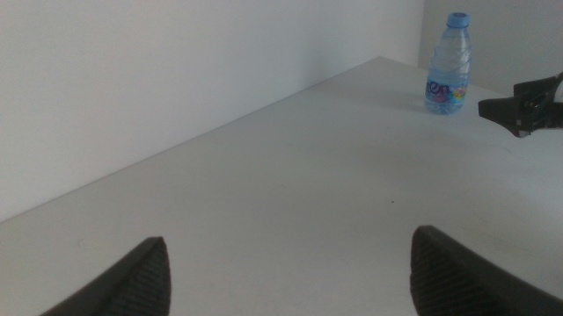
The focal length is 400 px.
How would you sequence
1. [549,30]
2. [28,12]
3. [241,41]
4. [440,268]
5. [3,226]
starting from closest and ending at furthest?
[440,268]
[28,12]
[3,226]
[241,41]
[549,30]

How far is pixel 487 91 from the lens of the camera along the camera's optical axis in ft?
2.466

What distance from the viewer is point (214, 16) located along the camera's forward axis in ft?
2.112

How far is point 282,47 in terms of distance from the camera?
757 mm

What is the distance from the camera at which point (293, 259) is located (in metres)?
0.480

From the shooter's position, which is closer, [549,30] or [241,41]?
[241,41]

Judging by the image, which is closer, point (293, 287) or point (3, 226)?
point (293, 287)

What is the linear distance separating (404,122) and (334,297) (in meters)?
0.375

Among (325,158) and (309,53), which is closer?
(325,158)

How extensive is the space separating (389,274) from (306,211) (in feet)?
0.467

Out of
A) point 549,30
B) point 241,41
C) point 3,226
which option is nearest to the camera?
point 3,226

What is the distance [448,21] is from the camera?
0.631 m

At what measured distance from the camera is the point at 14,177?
0.569m

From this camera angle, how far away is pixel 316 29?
0.787 meters

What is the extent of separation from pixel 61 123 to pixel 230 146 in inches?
10.22

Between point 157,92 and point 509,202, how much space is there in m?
0.536

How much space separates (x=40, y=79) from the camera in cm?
53.3

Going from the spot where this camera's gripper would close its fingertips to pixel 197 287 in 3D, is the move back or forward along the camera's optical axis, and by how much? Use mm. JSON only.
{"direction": "forward", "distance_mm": 342}

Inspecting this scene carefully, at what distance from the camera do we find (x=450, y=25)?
2.066 feet

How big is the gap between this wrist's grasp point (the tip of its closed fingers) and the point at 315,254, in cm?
37.5

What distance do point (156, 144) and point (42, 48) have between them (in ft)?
0.732

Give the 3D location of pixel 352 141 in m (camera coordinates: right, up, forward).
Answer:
(0.118, 0.027, 0.666)

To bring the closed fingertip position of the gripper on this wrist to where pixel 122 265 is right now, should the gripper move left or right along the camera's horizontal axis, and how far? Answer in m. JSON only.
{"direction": "left", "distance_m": 0.042}

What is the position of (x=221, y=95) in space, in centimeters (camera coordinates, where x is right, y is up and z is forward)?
(-10.9, 11.3, 71.8)

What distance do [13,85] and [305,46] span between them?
49.5 centimetres

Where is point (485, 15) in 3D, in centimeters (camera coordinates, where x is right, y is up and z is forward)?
(43.3, 30.4, 85.4)

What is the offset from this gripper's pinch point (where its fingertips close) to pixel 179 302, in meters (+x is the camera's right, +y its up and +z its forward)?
(-0.118, -0.131, 0.328)
